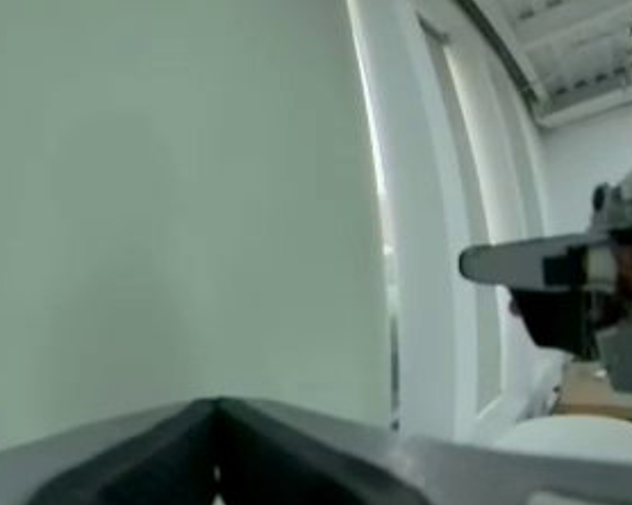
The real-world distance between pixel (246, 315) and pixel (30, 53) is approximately 61 centimeters.
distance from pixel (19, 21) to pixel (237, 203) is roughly 53 centimeters
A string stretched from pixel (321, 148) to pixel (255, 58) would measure 28 centimeters.
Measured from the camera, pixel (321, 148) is 87 centimeters away.
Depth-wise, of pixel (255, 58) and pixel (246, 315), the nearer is pixel (246, 315).
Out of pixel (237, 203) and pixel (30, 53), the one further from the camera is pixel (237, 203).
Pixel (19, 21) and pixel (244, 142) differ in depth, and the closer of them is pixel (19, 21).
